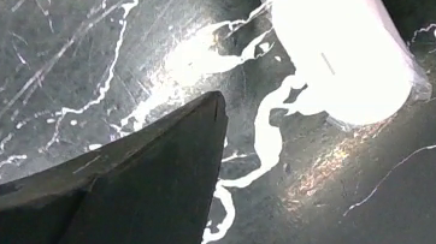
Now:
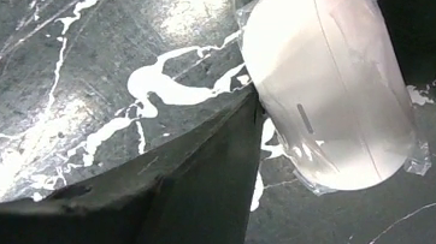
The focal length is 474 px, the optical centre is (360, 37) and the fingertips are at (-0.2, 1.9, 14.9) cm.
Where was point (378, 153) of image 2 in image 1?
[387, 89]
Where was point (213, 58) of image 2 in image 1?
[241, 30]
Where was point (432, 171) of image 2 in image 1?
[419, 117]
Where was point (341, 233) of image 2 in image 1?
[348, 183]
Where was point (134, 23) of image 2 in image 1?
[180, 5]
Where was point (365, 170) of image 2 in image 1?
[378, 104]
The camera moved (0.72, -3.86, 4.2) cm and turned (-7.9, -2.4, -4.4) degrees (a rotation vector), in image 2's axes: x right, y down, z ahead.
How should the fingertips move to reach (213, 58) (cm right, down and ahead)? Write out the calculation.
Same point in image 1: (241, 30)
Lens distortion: small
Corrected for the turn = (241, 30) rotated by (7.9, 2.4, 4.4) degrees = (264, -44)
Parallax in y = -44 − 58 = -102 px
Pixels from centre = -44 − 37 = -81 px
Depth = (focal length × move down − pixels from centre × move ahead) / parallax = (474 × (-3.86) − (-81) × 4.2) / (-102) = (-1829.64 − (-340.2)) / (-102) = -1489.44 / (-102) = 14.6 cm
Right of the camera = (x − centre x) × depth / focal length = (213 − 360) × 14.6 / 474 = -4.5 cm
Down from the camera = (y − centre y) × depth / focal length = (58 − 37) × 14.6 / 474 = 0.6 cm
From the fingertips = (right, down, depth) − fingertips = (-4.5, 0.6, 14.6) − (-0.2, 1.9, 14.9) = (-4.3, -1.3, -0.3) cm
Between the fingers? maybe
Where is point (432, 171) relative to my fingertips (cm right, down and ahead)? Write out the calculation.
Same point in image 1: (419, 117)
Lens distortion: small
Corrected for the turn = (419, 117) rotated by (7.9, 2.4, 4.4) degrees = (435, 56)
Parallax in y = 56 − 171 = -115 px
Pixels from centre = 56 − 37 = 19 px
Depth = (focal length × move down − pixels from centre × move ahead) / parallax = (474 × (-3.86) − 19 × 4.2) / (-115) = (-1829.64 − 79.8) / (-115) = -1909.44 / (-115) = 16.6 cm
Right of the camera = (x − centre x) × depth / focal length = (432 − 360) × 16.6 / 474 = 2.5 cm
Down from the camera = (y − centre y) × depth / focal length = (171 − 37) × 16.6 / 474 = 4.7 cm
From the fingertips = (right, down, depth) − fingertips = (2.5, 4.7, 16.6) − (-0.2, 1.9, 14.9) = (2.7, 2.8, 1.7) cm
Between the fingers? no
